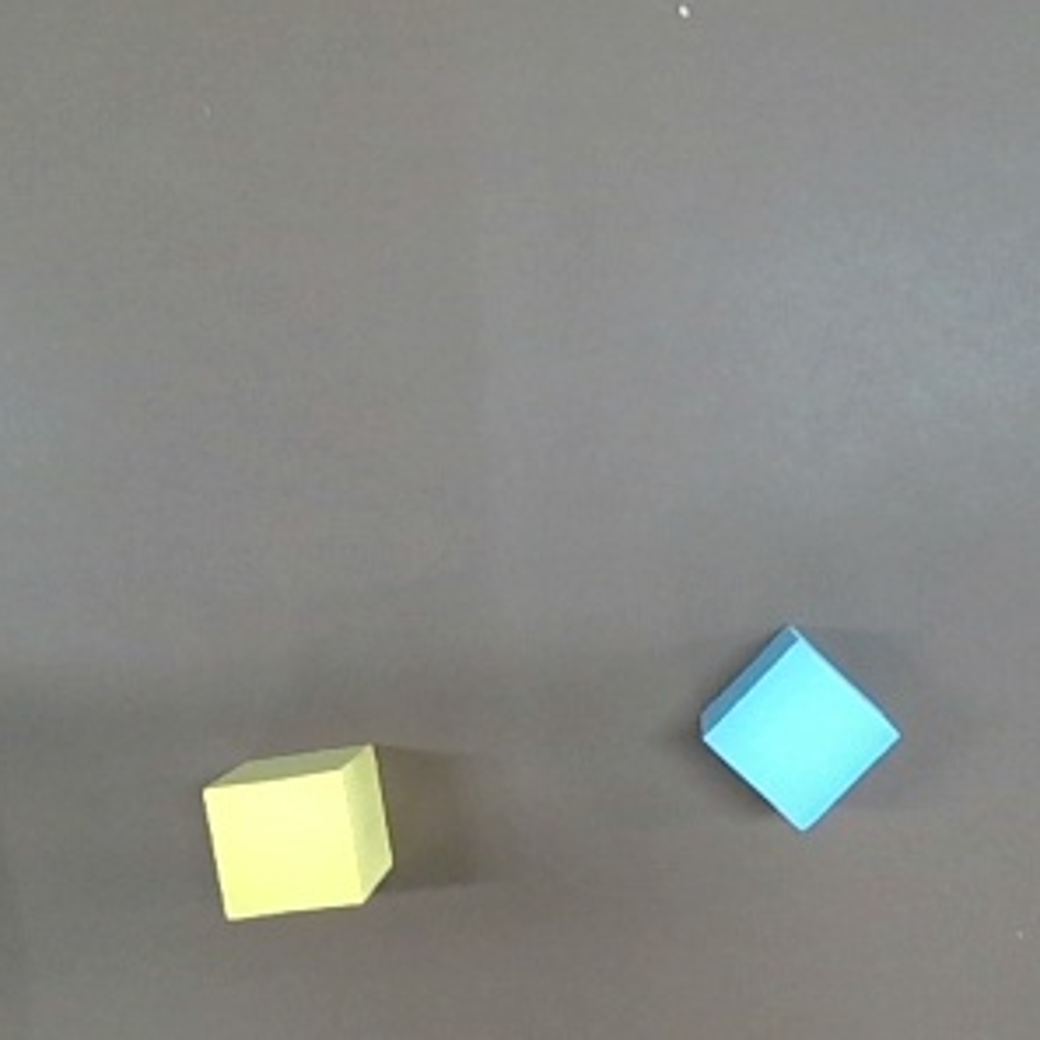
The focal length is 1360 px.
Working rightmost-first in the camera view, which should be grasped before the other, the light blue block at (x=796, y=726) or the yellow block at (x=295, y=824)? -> the light blue block
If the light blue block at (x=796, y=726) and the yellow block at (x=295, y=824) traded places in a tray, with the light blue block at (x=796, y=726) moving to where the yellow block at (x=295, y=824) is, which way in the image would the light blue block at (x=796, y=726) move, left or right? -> left
